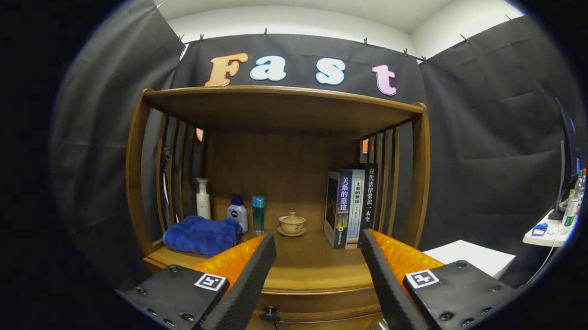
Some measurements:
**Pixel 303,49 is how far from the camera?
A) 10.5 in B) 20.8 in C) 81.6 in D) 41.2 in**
D

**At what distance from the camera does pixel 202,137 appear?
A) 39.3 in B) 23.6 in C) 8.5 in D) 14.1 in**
B

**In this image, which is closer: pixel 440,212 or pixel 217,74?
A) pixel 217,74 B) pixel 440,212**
B

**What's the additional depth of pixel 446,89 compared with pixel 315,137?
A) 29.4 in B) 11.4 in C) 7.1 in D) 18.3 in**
B

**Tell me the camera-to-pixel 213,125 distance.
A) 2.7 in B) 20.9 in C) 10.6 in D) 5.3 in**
B

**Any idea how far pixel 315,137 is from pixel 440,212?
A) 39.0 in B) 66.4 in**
A

